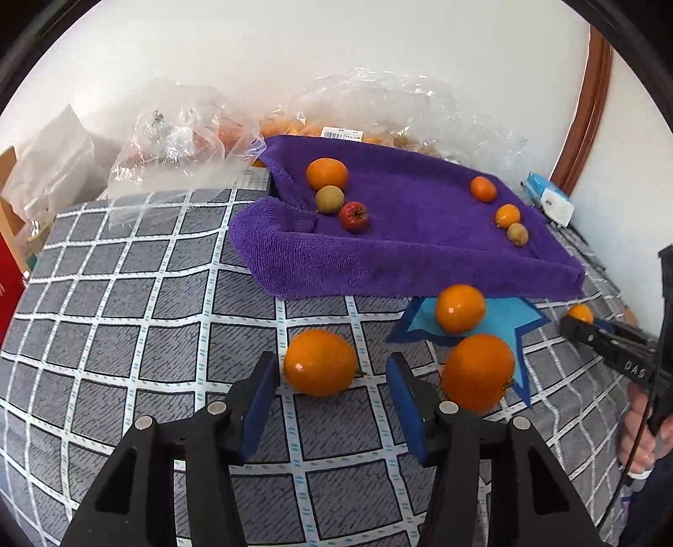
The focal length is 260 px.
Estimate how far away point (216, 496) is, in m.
0.040
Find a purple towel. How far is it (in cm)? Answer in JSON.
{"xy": [431, 238], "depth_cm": 21.2}
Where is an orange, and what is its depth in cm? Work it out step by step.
Pixel: (321, 363)
Edge pixels: (286, 352), (354, 375)
Span in pixels = √((354 − 286)² + (375 − 352)²) = 72 px
Real span ≈ 3.1 cm
Distance = focal length × real span ÷ span in pixels = 260 × 3.1 ÷ 72 = 11.2 cm
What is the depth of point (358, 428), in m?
0.108
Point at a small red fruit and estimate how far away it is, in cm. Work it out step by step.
Pixel: (353, 217)
Edge pixels: (348, 202), (358, 232)
Span in pixels = √((358 − 348)² + (232 − 202)²) = 32 px
Real span ≈ 2.4 cm
Distance = focal length × real span ÷ span in pixels = 260 × 2.4 ÷ 32 = 19.5 cm
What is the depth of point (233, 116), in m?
0.250
